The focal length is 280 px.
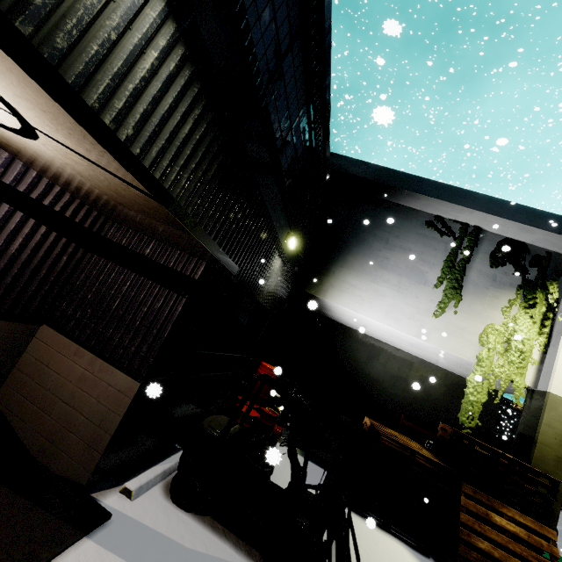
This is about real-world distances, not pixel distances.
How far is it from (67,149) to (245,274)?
3874mm

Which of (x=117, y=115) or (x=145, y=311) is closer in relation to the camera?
(x=117, y=115)

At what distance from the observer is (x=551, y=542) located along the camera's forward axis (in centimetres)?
598

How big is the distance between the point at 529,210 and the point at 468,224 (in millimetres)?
1809

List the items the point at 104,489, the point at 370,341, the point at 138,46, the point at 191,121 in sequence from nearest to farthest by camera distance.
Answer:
the point at 138,46
the point at 191,121
the point at 104,489
the point at 370,341

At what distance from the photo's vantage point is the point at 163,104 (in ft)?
8.25

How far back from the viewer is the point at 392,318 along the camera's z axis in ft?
34.3

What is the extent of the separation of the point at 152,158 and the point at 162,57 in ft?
2.63

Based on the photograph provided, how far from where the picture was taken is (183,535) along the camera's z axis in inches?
149

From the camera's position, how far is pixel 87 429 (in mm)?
3801

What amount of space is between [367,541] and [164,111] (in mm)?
8163

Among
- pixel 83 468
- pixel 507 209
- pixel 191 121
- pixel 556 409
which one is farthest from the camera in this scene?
pixel 507 209

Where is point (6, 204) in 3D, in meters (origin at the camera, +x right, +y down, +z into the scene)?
(-3.32, -0.93, 3.40)

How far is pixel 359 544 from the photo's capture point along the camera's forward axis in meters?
5.56

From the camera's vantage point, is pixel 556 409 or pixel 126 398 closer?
pixel 126 398

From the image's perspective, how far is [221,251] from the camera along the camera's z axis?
3461 millimetres

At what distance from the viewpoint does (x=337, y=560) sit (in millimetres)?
4477

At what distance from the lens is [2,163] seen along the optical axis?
3223 millimetres

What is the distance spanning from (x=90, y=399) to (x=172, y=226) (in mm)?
2868

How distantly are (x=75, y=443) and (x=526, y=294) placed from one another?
13110mm

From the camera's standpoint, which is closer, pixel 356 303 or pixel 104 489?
pixel 104 489

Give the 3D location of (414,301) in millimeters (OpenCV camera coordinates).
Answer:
(5008, 772, 10508)

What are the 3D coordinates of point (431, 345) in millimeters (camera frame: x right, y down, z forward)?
(5393, 2311, 10062)
